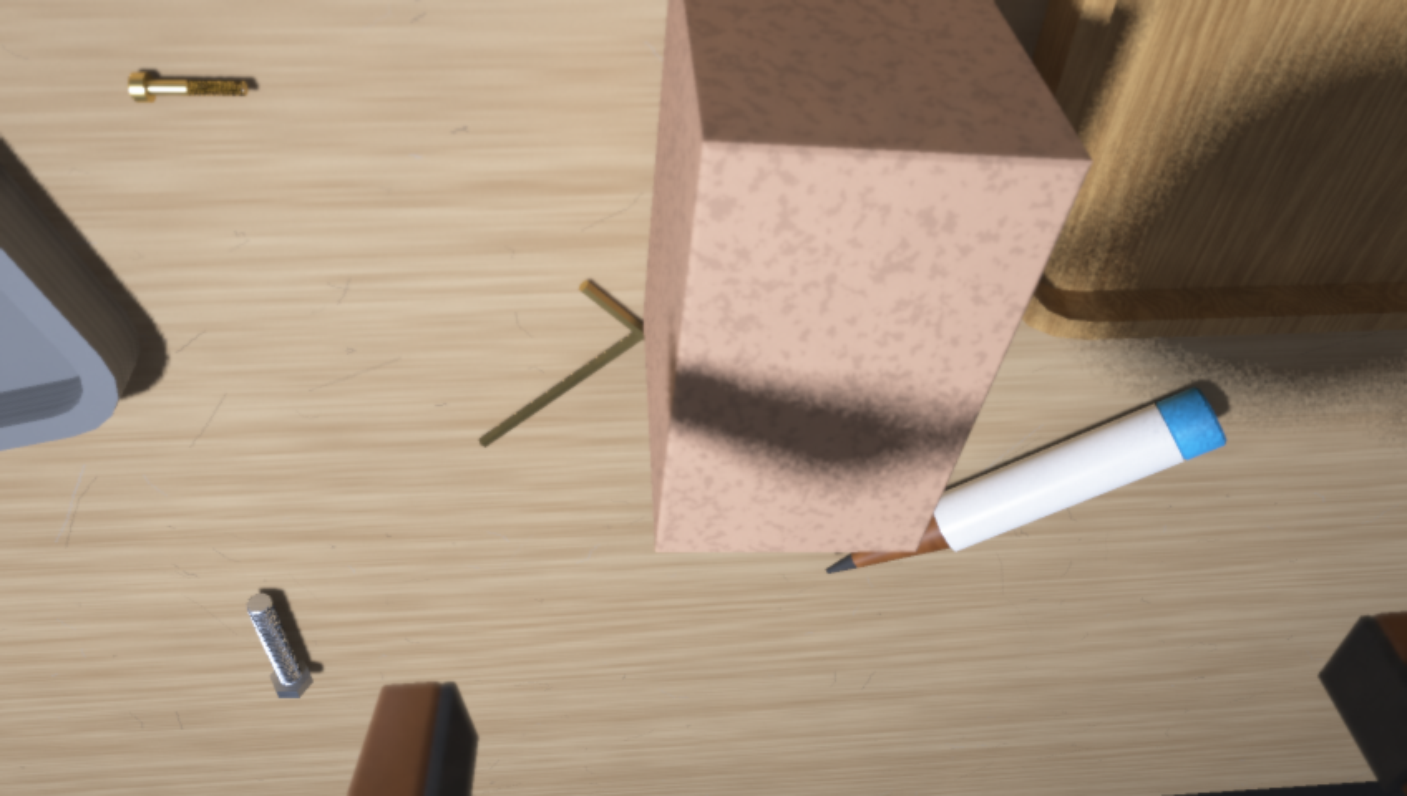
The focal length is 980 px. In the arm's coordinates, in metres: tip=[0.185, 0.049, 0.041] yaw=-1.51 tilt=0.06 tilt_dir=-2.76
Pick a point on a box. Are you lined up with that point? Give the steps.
Box: at (837, 261)
Where the gripper would land: (819, 319)
Gap right in the image ≈ 0.002 m
Gap up in the image ≈ 0.011 m
Image right, in the arm's axes = (cos(yaw), sin(yaw)) = (cos(-1.51), sin(-1.51)) = (0.061, -0.998)
Image up, in the arm's axes = (-sin(yaw), cos(yaw)) = (0.998, 0.061)
Move = gap right × image right + gap up × image up = 0.002 × (0.061, -0.998) + 0.011 × (0.998, 0.061) = (0.011, -0.001) m
Target = tip + move = (0.185, 0.049) + (0.011, -0.001) = (0.196, 0.048) m
Distance to move = √(0.011² + (-0.001)²) = 0.011 m
Lined up (within 0.02 m)? 0.011 < 0.02, so yes
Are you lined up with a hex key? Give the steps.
Hex key: at (583, 370)
Where the gripper would land: (819, 319)
Gap right in the image ≈ -0.049 m
Gap up in the image ≈ -0.077 m
Image right, in the arm's axes = (cos(yaw), sin(yaw)) = (cos(-1.51), sin(-1.51)) = (0.061, -0.998)
Image up, in the arm's axes = (-sin(yaw), cos(yaw)) = (0.998, 0.061)
Move = gap right × image right + gap up × image up = -0.049 × (0.061, -0.998) + (-0.077) × (0.998, 0.061) = (-0.080, 0.044) m
Target = tip + move = (0.185, 0.049) + (-0.080, 0.044) = (0.105, 0.093) m
Distance to move = √((-0.080)² + 0.044²) = 0.091 m
Lined up (within 0.02 m)? 0.091 ≥ 0.02, so no
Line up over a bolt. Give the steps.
Bolt: at (155, 88)
Where the gripper would land: (819, 319)
Gap right in the image ≈ -0.121 m
Gap up in the image ≈ 0.011 m
Image right, in the arm's axes = (cos(yaw), sin(yaw)) = (cos(-1.51), sin(-1.51)) = (0.061, -0.998)
Image up, in the arm's axes = (-sin(yaw), cos(yaw)) = (0.998, 0.061)
Move = gap right × image right + gap up × image up = -0.121 × (0.061, -0.998) + 0.011 × (0.998, 0.061) = (0.004, 0.121) m
Target = tip + move = (0.185, 0.049) + (0.004, 0.121) = (0.189, 0.170) m
Distance to move = √(0.004² + 0.121²) = 0.121 m
Lined up before moving (within 0.02 m)? 0.121 ≥ 0.02, so no
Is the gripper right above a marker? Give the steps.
Marker: at (1066, 475)
Where the gripper would land: (819, 319)
Gap right in the image ≈ 0.088 m
Gap up in the image ≈ -0.125 m
Image right, in the arm's axes = (cos(yaw), sin(yaw)) = (cos(-1.51), sin(-1.51)) = (0.061, -0.998)
Image up, in the arm's axes = (-sin(yaw), cos(yaw)) = (0.998, 0.061)
Move = gap right × image right + gap up × image up = 0.088 × (0.061, -0.998) + (-0.125) × (0.998, 0.061) = (-0.119, -0.095) m
Target = tip + move = (0.185, 0.049) + (-0.119, -0.095) = (0.066, -0.046) m
Distance to move = √((-0.119)² + (-0.095)²) = 0.152 m
Lined up (within 0.02 m)? 0.152 ≥ 0.02, so no
